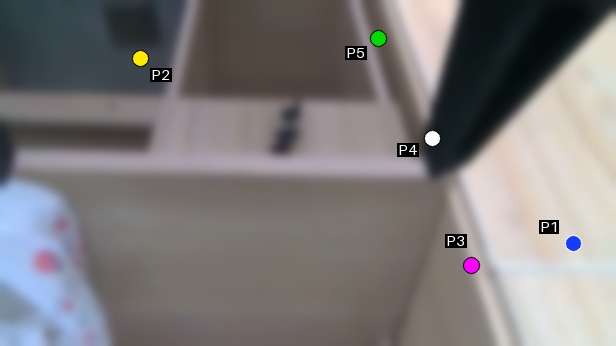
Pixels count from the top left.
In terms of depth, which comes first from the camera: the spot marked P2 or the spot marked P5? the spot marked P5
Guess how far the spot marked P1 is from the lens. about 510 mm
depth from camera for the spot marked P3 about 510 mm
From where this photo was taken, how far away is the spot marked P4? about 129 mm
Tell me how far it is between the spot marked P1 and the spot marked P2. about 956 mm
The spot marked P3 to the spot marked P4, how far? about 410 mm
